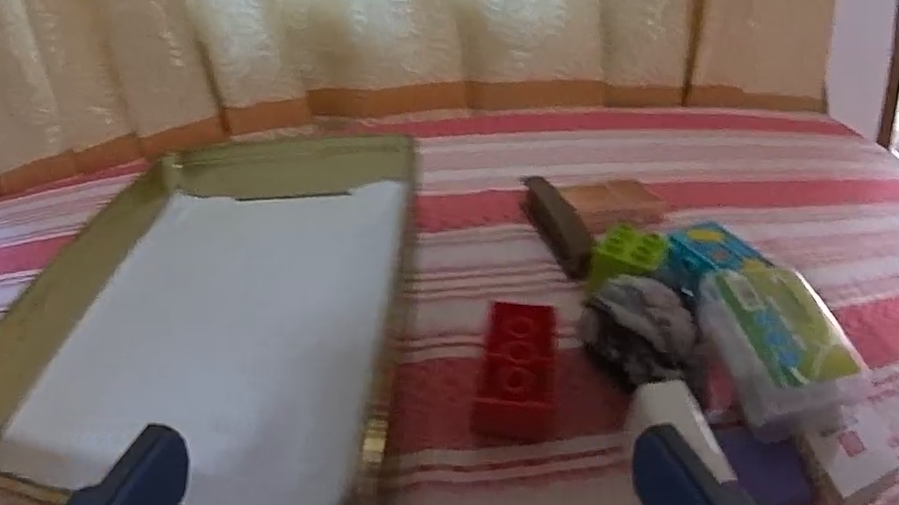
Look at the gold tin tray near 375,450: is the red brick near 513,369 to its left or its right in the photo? right
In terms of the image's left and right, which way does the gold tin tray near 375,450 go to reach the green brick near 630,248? right
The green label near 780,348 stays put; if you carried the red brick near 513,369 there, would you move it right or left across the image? right
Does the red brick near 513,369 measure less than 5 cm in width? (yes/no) yes
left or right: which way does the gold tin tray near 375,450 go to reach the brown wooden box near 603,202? right
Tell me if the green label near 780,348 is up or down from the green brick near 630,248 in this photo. down
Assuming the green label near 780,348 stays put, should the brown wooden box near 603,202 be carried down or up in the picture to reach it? down
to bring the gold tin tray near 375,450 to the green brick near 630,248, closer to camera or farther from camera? farther
